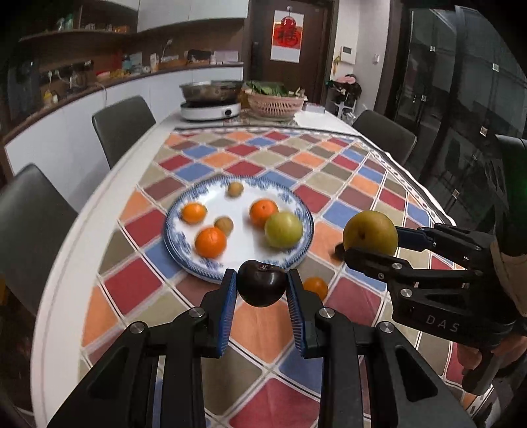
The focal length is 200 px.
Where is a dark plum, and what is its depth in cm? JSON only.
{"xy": [261, 282], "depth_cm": 10.5}
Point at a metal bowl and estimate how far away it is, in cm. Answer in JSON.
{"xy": [210, 98], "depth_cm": 61.9}
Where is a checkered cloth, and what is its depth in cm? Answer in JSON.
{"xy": [329, 171], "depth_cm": 44.4}
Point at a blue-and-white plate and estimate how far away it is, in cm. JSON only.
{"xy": [184, 253], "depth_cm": 23.8}
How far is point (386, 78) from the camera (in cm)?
121.8
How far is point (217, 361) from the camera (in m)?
0.16
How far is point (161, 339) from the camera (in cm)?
6.1
